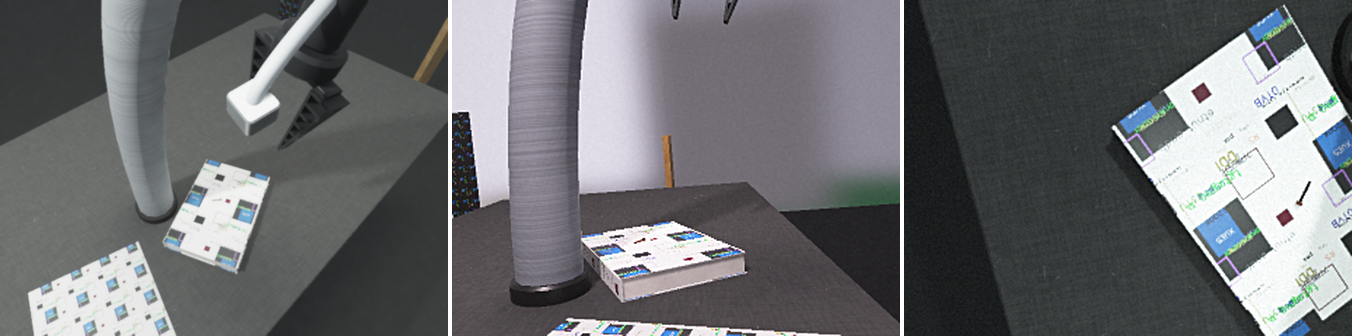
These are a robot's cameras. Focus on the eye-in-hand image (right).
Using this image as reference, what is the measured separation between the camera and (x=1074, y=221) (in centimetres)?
40.5

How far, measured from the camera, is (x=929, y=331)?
4.216 feet

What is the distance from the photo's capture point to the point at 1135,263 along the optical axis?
0.41 m

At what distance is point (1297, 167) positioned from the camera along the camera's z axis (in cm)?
38.3

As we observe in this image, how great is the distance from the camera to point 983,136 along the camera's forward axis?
1.305 ft

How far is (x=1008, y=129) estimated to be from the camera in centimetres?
39.8

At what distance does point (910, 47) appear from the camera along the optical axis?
123.9cm
